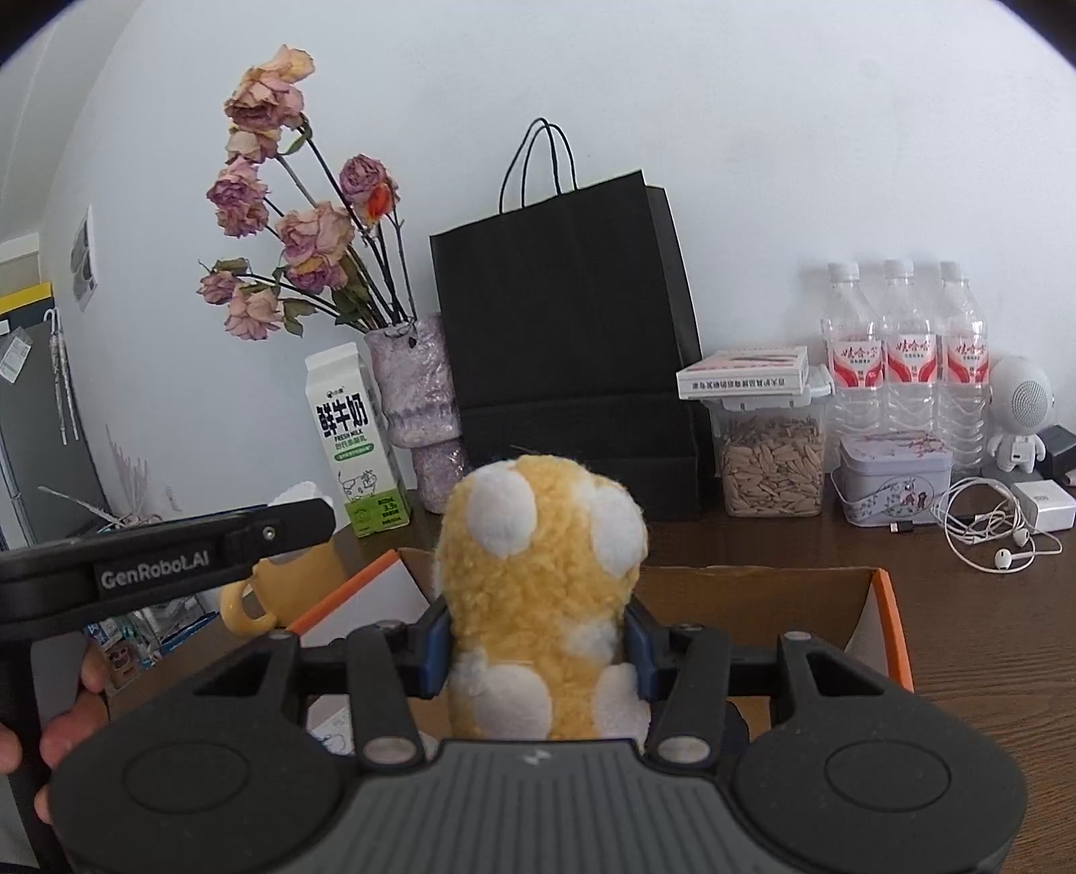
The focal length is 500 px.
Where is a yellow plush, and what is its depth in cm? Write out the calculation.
Position in the image: (543, 541)
Edge pixels: (446, 601), (628, 599)
Size in the image = √((628 − 446)² + (601 − 599)²) = 182 px
Actual size ≈ 4.1 cm
Distance from the camera = focal length × actual size / size in the image = 500 × 4.1 / 182 = 11.3 cm
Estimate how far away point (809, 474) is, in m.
0.40
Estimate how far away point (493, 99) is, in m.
0.48
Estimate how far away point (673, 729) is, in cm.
6.1
